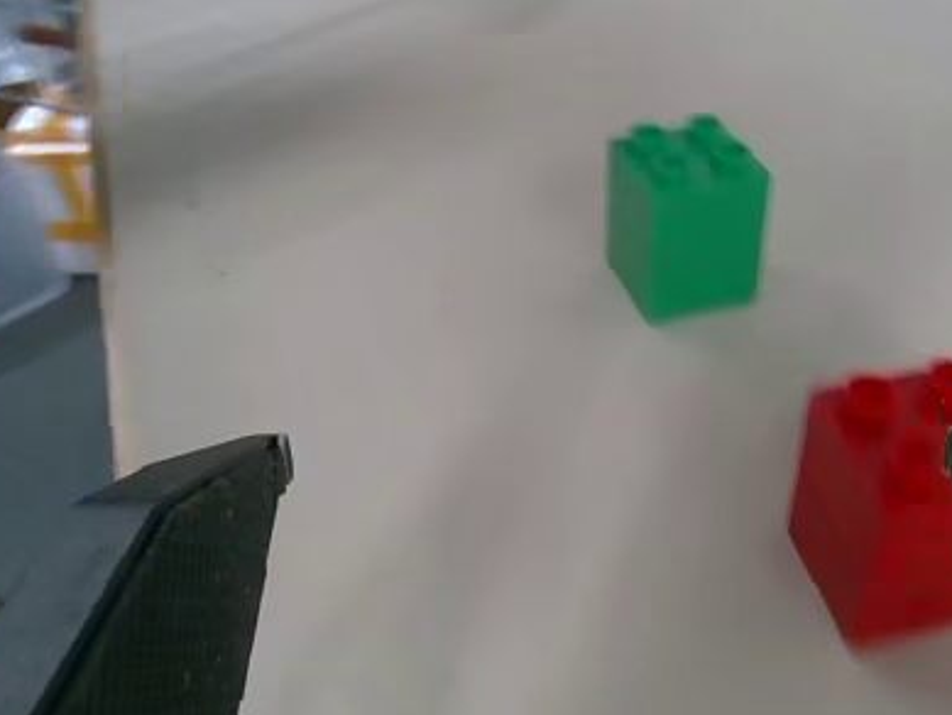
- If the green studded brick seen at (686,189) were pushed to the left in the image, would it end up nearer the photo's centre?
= yes
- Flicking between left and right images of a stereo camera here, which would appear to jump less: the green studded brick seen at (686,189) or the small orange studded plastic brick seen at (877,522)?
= the green studded brick
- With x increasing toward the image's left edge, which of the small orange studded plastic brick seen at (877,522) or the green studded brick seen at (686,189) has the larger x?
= the green studded brick
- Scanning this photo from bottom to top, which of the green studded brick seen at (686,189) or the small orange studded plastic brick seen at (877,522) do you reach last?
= the green studded brick
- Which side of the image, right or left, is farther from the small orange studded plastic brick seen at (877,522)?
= left
